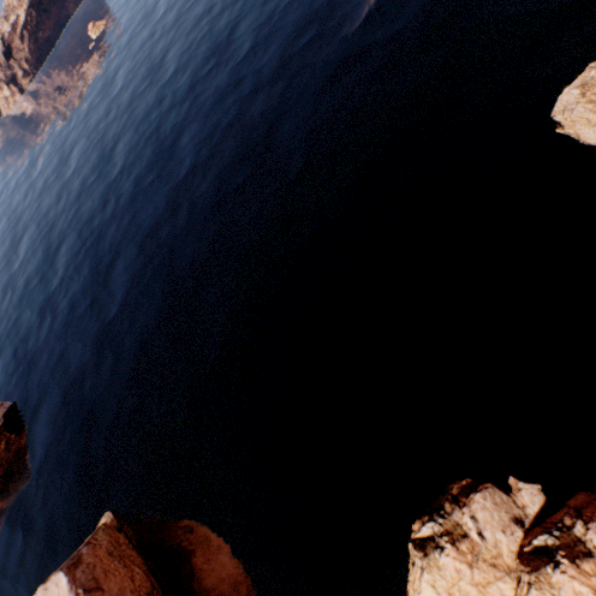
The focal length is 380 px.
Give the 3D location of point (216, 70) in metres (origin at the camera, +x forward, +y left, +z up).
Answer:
(57.98, 11.99, 34.25)

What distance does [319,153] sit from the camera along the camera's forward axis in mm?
37638

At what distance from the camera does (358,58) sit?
39.6m

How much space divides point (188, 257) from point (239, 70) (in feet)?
96.2

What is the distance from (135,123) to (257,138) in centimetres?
3568

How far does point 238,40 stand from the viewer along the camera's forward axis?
57.7 metres

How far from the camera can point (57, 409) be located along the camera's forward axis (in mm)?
47738

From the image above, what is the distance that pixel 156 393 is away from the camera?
38365 mm

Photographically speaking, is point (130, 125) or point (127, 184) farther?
point (130, 125)

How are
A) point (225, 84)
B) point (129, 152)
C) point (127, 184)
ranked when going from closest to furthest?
point (225, 84), point (127, 184), point (129, 152)

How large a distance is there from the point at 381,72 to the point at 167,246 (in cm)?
3041

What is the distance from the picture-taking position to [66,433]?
44.7 meters

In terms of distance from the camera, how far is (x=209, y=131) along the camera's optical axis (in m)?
52.0

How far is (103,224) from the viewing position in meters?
60.1

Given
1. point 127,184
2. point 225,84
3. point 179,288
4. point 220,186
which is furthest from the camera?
point 127,184

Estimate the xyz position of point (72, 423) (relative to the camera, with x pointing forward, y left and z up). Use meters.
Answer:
(44.72, 24.95, -13.89)

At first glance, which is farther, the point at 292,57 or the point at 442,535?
the point at 292,57

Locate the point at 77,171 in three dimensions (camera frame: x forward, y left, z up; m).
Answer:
(76.02, 41.95, 24.45)

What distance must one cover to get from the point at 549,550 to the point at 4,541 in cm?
5288

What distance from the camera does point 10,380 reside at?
190 ft

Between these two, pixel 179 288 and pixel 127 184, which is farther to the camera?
pixel 127 184

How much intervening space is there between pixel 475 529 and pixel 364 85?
123 ft

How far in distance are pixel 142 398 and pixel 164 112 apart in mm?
47098
